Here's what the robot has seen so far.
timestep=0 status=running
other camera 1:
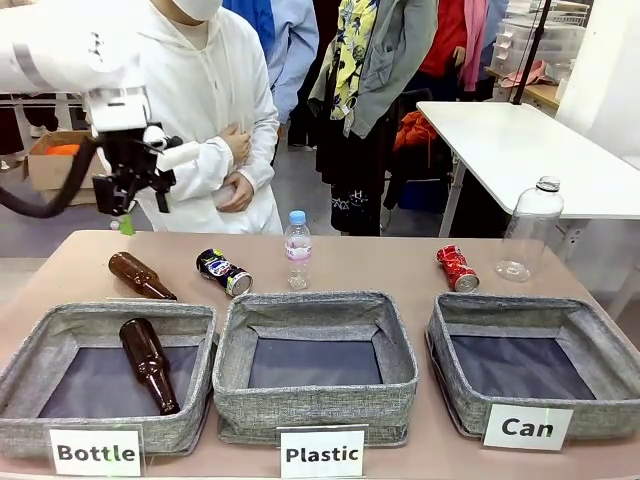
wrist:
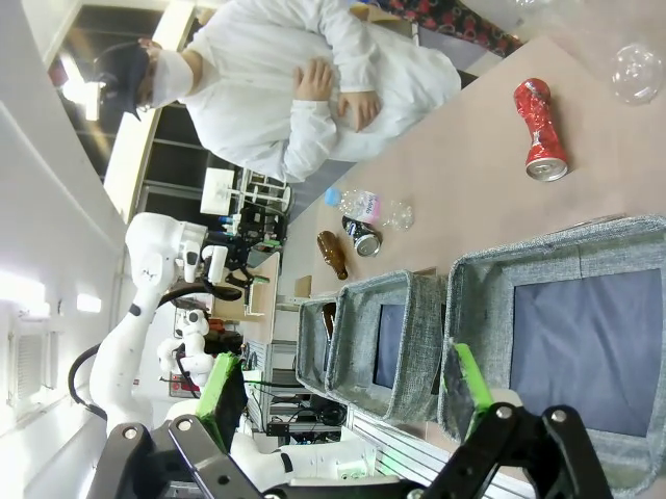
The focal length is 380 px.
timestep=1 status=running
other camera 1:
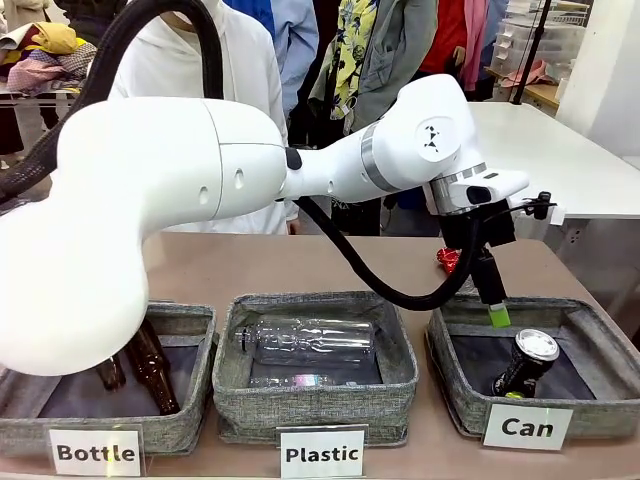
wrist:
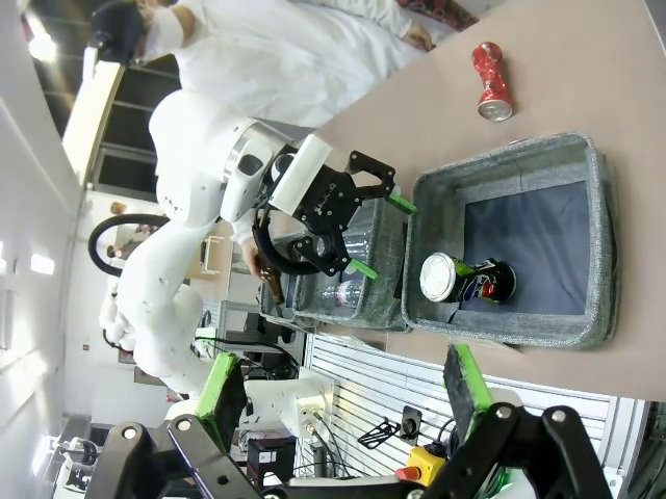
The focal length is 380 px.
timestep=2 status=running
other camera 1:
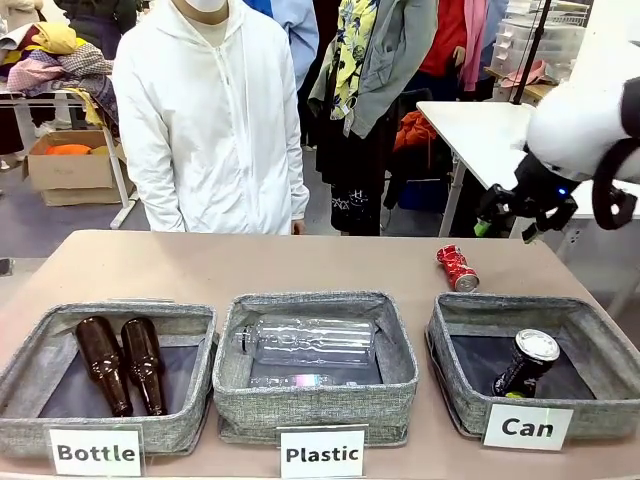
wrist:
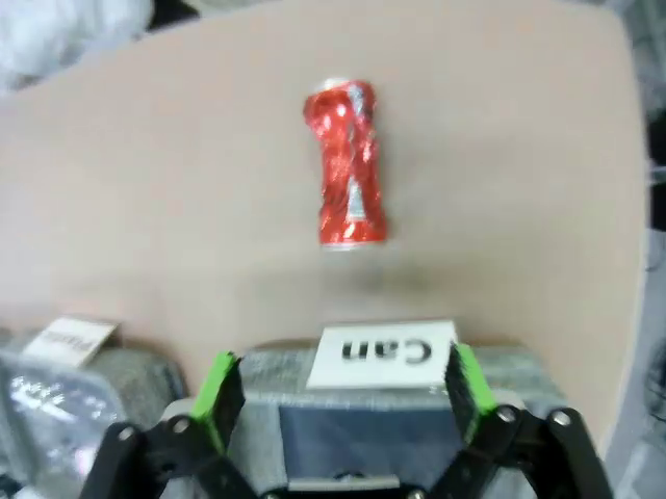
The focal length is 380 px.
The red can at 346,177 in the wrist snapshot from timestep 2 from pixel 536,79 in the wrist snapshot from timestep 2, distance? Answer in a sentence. A straight line from the red can at 346,177 in the wrist snapshot from timestep 2 to pixel 536,79 in the wrist snapshot from timestep 2 would be 19.3 cm long.
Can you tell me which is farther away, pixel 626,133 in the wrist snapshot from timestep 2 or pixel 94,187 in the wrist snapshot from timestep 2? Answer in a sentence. Between pixel 94,187 in the wrist snapshot from timestep 2 and pixel 626,133 in the wrist snapshot from timestep 2, the one that lies farther from the camera is pixel 94,187 in the wrist snapshot from timestep 2.
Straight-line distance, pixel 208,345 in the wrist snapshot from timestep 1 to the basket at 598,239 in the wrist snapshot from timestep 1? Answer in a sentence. The 3D distance between pixel 208,345 in the wrist snapshot from timestep 1 and the basket at 598,239 in the wrist snapshot from timestep 1 comes to 228.8 cm.
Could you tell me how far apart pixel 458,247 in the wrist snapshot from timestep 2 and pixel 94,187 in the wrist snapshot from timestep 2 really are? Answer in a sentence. The straight-line distance between pixel 458,247 in the wrist snapshot from timestep 2 and pixel 94,187 in the wrist snapshot from timestep 2 is 38.4 cm.
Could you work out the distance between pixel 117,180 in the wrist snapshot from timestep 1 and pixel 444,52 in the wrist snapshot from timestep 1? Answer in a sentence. The straight-line distance between pixel 117,180 in the wrist snapshot from timestep 1 and pixel 444,52 in the wrist snapshot from timestep 1 is 531.0 cm.
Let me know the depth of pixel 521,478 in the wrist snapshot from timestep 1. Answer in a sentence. Along the camera's viewing axis, pixel 521,478 in the wrist snapshot from timestep 1 is 47.6 cm out.
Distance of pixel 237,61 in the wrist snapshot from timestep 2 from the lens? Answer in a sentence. The z-distance from the camera to pixel 237,61 in the wrist snapshot from timestep 2 is 31.9 cm.
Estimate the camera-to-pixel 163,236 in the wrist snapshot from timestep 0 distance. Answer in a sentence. The distance between the lens and pixel 163,236 in the wrist snapshot from timestep 0 is 77.4 cm.
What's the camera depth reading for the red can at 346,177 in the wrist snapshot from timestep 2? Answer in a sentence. The red can at 346,177 in the wrist snapshot from timestep 2 lies at roughly 27.0 cm from the camera.
